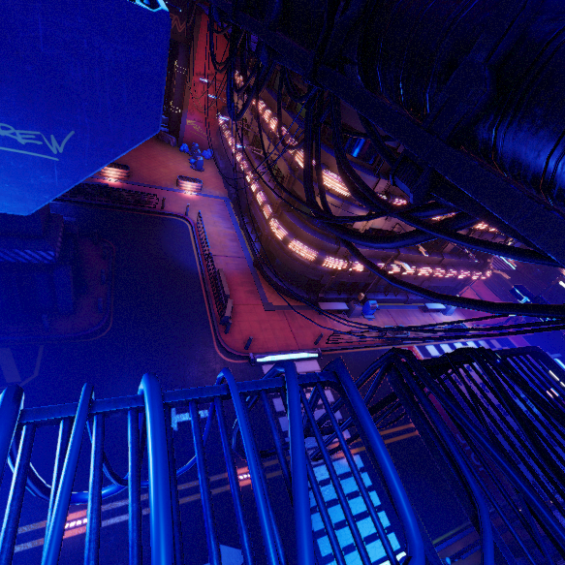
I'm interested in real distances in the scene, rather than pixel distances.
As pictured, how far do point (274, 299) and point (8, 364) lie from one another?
47.3 ft

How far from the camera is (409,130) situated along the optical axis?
280 cm

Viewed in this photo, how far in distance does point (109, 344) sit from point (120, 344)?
47 cm

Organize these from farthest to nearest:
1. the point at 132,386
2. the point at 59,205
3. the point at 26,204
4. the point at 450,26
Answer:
the point at 59,205 > the point at 132,386 > the point at 26,204 > the point at 450,26

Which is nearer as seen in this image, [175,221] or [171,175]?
[175,221]

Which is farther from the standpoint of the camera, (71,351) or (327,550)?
(71,351)

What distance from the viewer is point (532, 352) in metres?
4.13

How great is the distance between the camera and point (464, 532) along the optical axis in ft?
47.9

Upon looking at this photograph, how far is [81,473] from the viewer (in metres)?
11.5

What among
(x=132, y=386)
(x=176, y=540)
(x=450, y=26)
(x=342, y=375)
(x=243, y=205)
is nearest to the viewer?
(x=176, y=540)

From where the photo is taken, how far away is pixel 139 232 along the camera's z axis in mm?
22647

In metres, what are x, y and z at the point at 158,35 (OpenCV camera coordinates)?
(-3.03, -6.03, 7.77)

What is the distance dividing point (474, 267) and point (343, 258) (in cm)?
1489

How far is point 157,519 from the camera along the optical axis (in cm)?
144

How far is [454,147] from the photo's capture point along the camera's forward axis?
2421mm

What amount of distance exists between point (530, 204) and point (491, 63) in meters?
1.11

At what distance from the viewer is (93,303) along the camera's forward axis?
1674 centimetres

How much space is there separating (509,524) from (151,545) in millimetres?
2426

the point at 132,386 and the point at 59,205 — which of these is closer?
the point at 132,386

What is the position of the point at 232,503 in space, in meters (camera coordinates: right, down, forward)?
(-2.05, 8.99, 12.40)

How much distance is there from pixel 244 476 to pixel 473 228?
21574mm

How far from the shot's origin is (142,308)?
17.9 meters

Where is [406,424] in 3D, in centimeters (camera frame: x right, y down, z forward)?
(744, 858, 1834)
